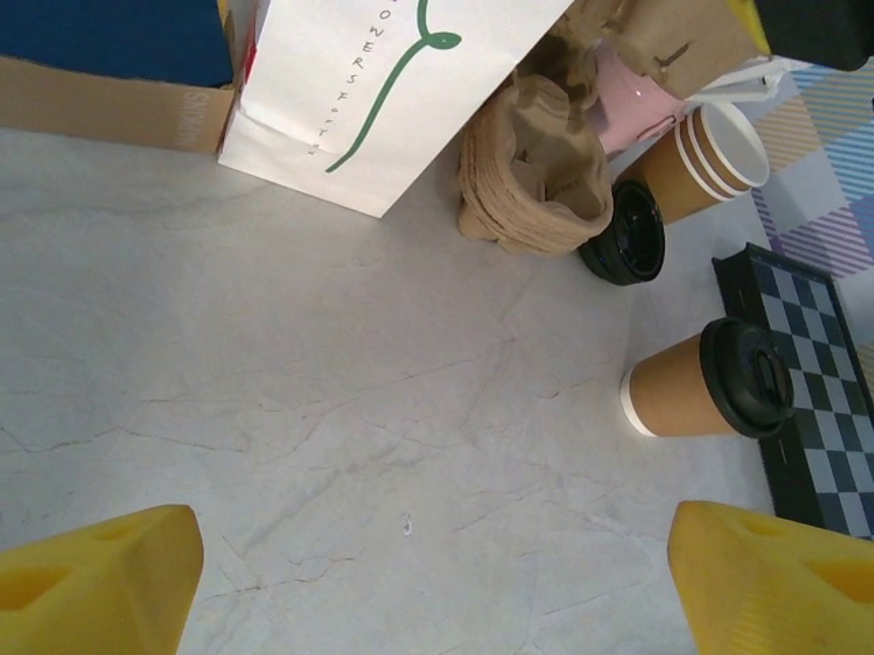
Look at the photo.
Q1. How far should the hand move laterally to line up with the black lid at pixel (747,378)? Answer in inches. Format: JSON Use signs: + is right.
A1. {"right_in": 8.5}

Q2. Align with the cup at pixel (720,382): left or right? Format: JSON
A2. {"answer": "right"}

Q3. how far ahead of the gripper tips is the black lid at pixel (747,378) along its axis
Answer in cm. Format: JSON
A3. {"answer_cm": 24.1}

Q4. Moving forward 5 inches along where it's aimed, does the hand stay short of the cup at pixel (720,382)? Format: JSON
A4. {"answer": true}

